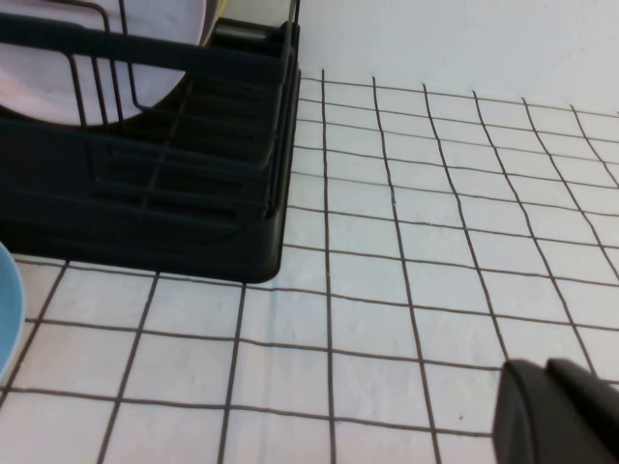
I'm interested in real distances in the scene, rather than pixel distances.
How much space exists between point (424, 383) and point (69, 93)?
30.5 centimetres

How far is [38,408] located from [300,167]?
266 mm

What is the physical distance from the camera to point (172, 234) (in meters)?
0.358

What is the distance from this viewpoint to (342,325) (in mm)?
355

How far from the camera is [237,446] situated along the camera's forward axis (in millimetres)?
290

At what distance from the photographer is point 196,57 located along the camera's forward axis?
0.297m

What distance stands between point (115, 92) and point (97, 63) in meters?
0.033

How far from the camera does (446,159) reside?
519mm

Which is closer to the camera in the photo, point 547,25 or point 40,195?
point 40,195

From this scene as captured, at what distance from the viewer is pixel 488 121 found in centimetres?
58.8

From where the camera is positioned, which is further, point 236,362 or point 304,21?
point 304,21

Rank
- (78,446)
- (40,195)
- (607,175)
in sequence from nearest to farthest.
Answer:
(78,446) < (40,195) < (607,175)

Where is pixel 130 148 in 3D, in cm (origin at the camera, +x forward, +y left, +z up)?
(37.1, 10.8, 5.7)

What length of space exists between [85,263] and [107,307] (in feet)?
0.132

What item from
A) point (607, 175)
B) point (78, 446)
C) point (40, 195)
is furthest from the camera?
point (607, 175)

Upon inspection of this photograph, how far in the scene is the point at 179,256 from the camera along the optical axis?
1.184ft

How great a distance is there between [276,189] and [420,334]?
0.420ft

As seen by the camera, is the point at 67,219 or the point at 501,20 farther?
the point at 501,20

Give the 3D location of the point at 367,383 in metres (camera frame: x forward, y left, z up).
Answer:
(0.327, -0.036, -0.081)

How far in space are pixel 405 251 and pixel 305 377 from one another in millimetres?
134

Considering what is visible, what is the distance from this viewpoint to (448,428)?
0.315 metres

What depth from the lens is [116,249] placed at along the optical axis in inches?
14.13

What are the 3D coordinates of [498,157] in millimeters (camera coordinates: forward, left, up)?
(536, -180, 75)
